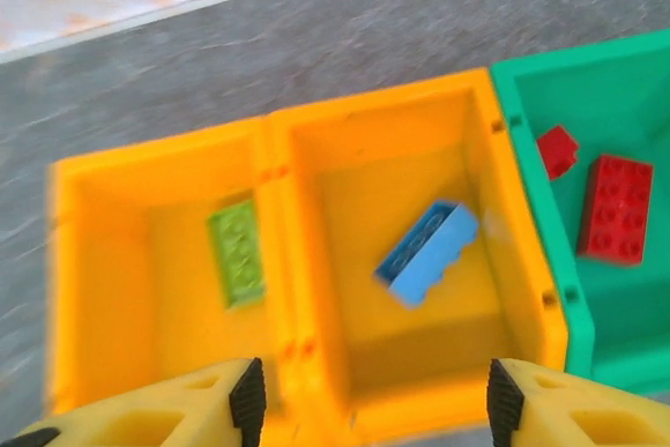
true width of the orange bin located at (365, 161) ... 4.7 inches.
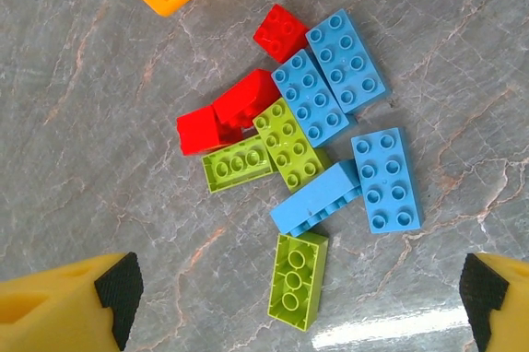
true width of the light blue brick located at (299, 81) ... 1.2 inches.
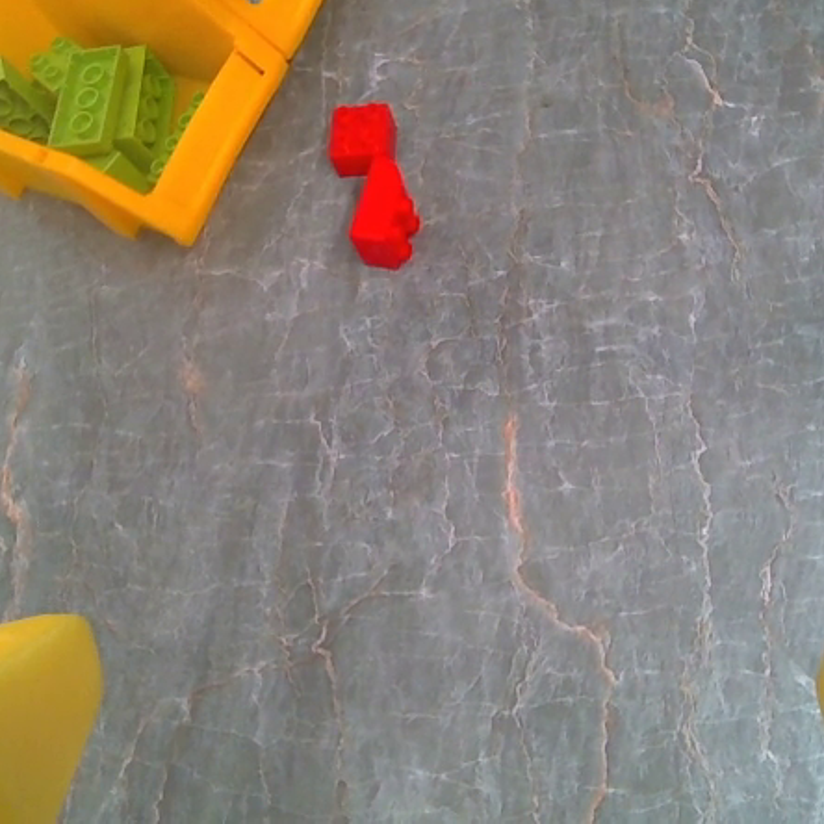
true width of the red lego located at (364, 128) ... 1.4 inches.
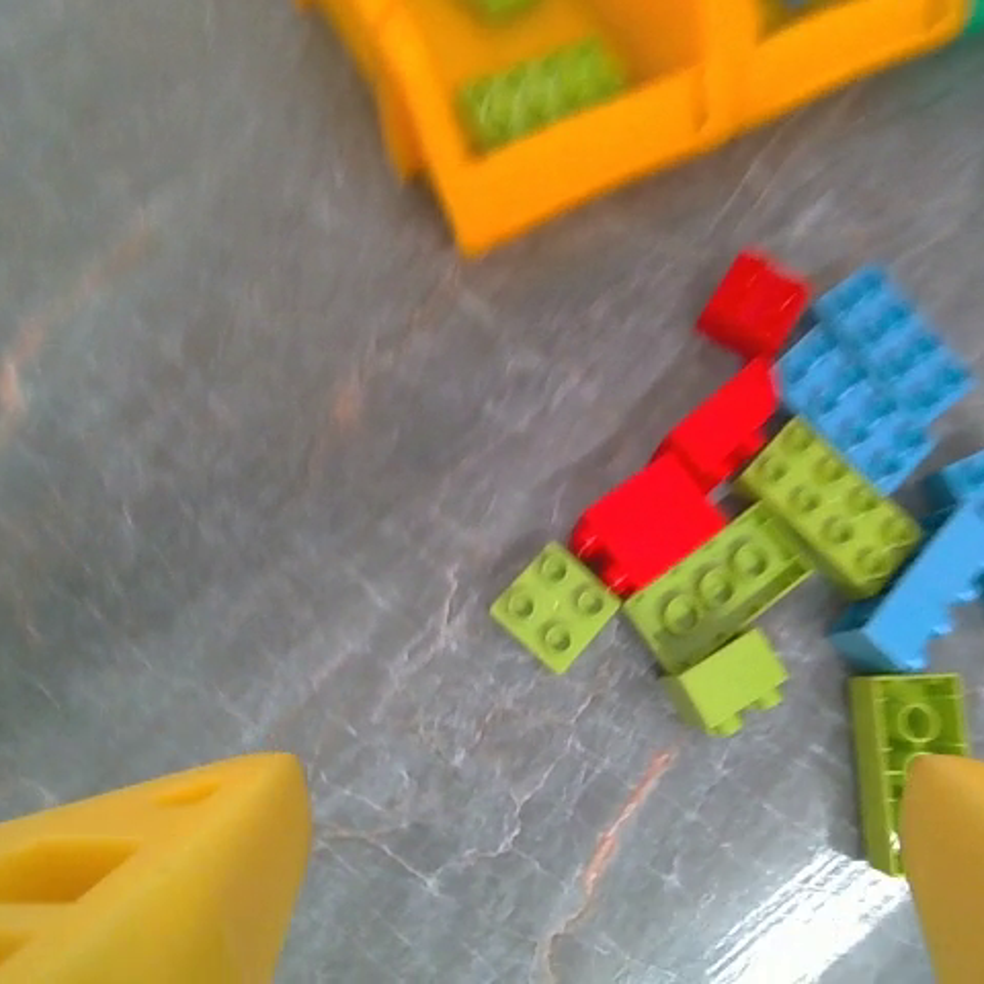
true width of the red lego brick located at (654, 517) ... 1.2 inches.
